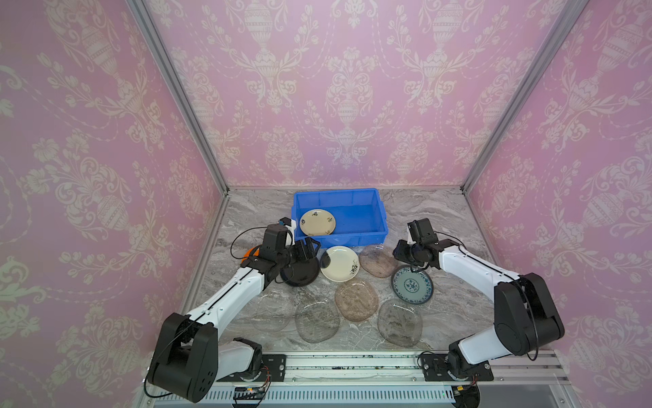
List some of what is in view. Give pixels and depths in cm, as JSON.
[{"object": "clear glass plate", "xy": [396, 317], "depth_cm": 85.0}, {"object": "cream plate with flowers", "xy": [338, 263], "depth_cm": 97.7}, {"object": "clear glass plate", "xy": [317, 321], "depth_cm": 84.5}, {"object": "clear glass plate", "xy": [274, 313], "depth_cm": 86.1}]
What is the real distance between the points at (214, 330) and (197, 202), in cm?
75.4
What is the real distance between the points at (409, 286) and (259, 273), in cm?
56.9
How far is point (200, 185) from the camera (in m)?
1.072
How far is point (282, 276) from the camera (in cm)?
92.8
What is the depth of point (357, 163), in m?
1.161
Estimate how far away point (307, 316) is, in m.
0.856
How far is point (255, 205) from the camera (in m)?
1.173
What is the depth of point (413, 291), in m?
0.906
